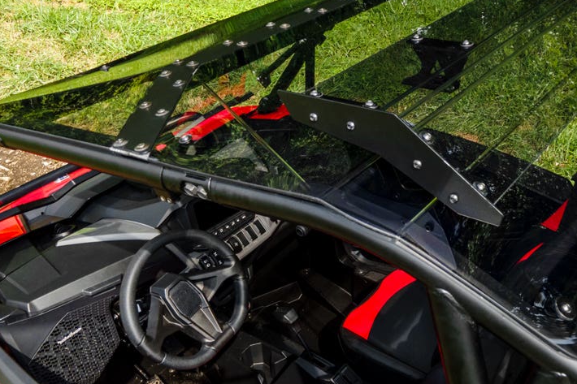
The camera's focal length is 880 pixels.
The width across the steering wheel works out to 0.35 m.
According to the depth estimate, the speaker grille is 2.24 m from the camera.
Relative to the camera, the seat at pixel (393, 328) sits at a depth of 2.51 m.
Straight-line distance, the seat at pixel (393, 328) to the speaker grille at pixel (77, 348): 0.86 m.
